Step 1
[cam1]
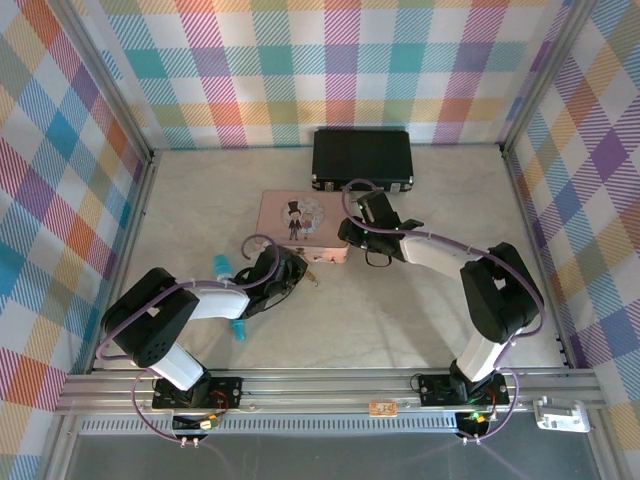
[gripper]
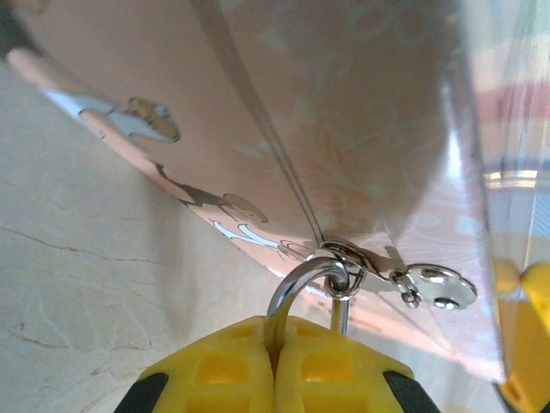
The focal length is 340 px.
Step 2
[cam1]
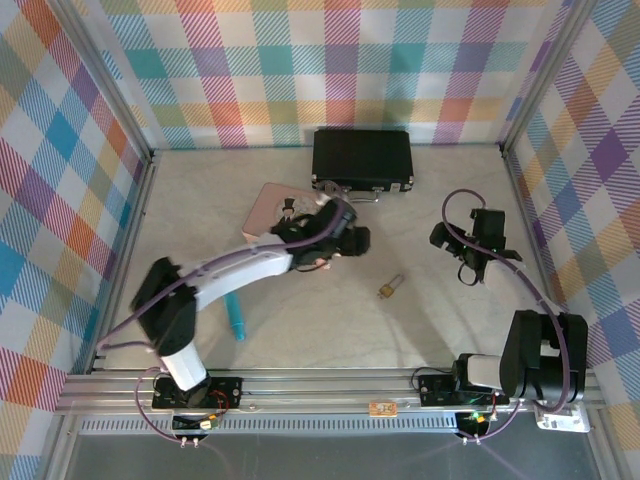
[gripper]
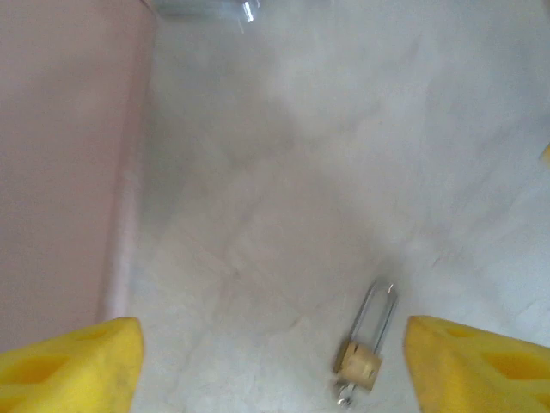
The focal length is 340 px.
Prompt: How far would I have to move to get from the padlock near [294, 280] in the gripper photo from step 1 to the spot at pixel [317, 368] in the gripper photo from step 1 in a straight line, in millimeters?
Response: about 19mm

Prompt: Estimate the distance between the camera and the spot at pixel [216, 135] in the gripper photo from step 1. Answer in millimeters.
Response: about 66mm

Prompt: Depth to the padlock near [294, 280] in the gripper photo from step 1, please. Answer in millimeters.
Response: about 79mm

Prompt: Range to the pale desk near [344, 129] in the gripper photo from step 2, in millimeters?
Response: about 289mm

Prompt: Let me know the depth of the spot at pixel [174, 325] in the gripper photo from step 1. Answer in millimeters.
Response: about 112mm

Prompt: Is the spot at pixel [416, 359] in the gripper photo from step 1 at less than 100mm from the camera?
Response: no

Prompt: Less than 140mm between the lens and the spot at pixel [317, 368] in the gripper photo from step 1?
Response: yes

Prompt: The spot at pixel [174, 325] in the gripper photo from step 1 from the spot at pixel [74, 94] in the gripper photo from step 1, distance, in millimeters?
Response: about 76mm

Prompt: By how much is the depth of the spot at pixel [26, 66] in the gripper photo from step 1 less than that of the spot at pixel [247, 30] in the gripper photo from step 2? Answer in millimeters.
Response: 208mm

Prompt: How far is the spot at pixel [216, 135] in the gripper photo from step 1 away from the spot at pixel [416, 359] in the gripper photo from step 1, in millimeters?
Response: about 372mm

